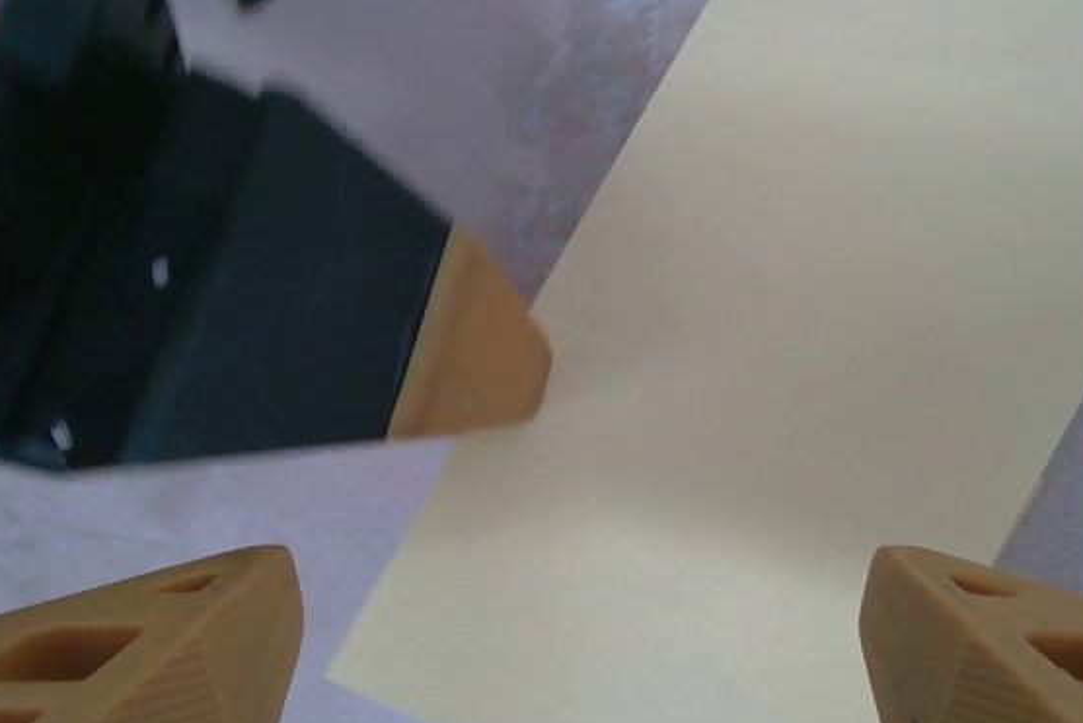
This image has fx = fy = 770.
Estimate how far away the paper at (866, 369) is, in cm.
16.6
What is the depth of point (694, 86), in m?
0.190
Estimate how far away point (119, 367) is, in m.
0.105
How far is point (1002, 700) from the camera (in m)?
0.065
